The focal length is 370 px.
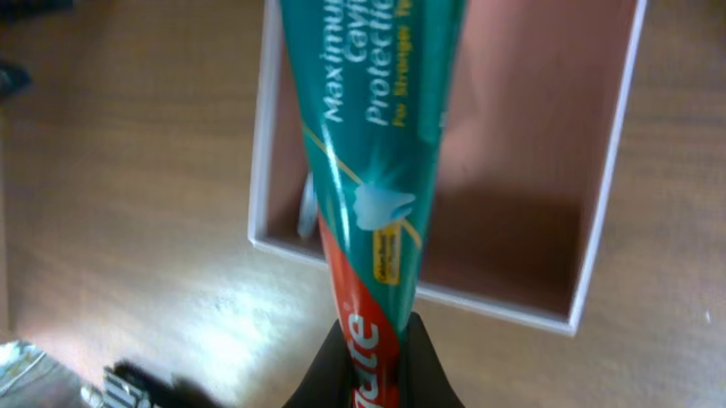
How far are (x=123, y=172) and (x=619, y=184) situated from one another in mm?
522

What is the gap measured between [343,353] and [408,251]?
0.083 feet

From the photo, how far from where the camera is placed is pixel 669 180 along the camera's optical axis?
212mm

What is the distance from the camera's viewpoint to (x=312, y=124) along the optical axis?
0.064 m

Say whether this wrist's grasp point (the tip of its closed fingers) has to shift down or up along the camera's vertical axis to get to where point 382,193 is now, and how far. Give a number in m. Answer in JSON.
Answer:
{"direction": "up", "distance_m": 0.037}

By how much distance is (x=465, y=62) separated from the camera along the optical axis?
26.0 cm

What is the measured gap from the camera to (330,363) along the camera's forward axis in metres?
0.069

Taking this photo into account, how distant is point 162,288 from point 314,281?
227mm

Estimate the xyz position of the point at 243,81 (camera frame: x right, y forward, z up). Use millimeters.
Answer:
(-114, 360, 120)

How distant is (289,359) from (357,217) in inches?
13.21

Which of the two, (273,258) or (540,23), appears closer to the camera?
(540,23)

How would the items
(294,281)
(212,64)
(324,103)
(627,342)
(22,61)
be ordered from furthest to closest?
(22,61)
(212,64)
(294,281)
(627,342)
(324,103)

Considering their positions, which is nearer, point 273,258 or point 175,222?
point 273,258

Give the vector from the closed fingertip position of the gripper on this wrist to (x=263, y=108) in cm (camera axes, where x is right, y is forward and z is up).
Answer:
(-6.1, 14.0, 9.5)

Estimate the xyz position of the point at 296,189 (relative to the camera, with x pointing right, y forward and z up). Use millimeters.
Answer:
(-47, 277, 10)

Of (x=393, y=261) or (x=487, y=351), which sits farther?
(x=487, y=351)

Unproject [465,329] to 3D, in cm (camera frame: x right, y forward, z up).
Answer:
(7.9, 27.4, -9.4)

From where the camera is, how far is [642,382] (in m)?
0.225

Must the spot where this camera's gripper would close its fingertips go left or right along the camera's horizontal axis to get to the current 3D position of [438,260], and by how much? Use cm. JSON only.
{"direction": "right", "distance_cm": 6.0}

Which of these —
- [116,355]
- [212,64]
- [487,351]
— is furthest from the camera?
[116,355]

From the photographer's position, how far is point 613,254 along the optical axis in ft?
0.748

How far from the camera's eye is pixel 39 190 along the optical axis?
1.901 ft

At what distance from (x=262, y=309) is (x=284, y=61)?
24.3 centimetres

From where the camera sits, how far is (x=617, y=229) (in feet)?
0.741

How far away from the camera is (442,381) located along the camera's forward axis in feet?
0.206

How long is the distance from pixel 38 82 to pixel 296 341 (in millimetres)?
575

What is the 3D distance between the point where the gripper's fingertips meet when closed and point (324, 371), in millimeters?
30
